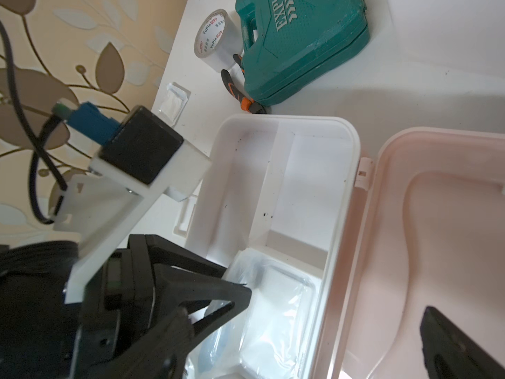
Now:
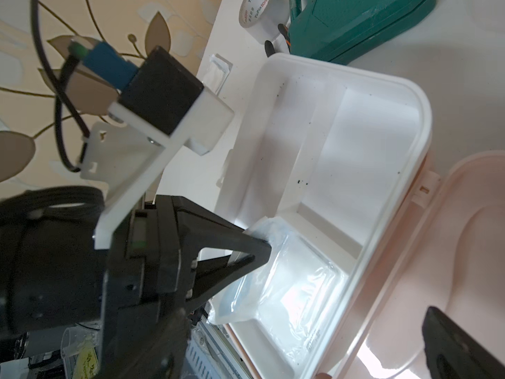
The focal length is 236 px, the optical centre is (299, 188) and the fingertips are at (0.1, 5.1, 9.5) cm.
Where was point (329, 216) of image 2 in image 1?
[296, 234]
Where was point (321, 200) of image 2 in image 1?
[287, 224]
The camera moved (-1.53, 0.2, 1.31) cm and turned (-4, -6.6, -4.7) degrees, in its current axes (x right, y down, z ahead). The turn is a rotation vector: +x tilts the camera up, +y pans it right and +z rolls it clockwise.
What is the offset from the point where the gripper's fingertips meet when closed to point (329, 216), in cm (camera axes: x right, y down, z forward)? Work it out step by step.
Match in image 1: (296, 234)
Lens distortion: small
Without the rotation = (296, 234) rotated by (4, 6.6, 4.7) degrees = (320, 218)
Disparity in x = 320 - 329 = -9 px, too small to triangulate
Estimated depth ~ 18.7 cm
Right of the camera ~ 2.3 cm
Down from the camera ~ 2.0 cm
Offset = (right, down, depth) - fingertips = (2.3, 2.0, 18.7) - (0.1, 5.1, 9.5) = (2.2, -3.1, 9.2) cm
Would closing now pinch that exact spot? no
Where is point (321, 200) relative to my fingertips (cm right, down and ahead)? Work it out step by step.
Match in image 1: (287, 224)
Lens distortion: small
Without the rotation = (287, 224) rotated by (4, 6.6, 4.7) degrees = (312, 207)
Disparity in x = 312 - 321 = -9 px, too small to triangulate
Estimated depth ~ 19.4 cm
Right of the camera = (x - centre x) * depth / focal length = (321 - 299) * 19.4 / 236 = 1.8 cm
Down from the camera = (y - centre y) * depth / focal length = (200 - 188) * 19.4 / 236 = 1.0 cm
Offset = (right, down, depth) - fingertips = (1.8, 1.0, 19.4) - (0.1, 5.1, 9.5) = (1.7, -4.1, 9.9) cm
Would closing now pinch that exact spot? no
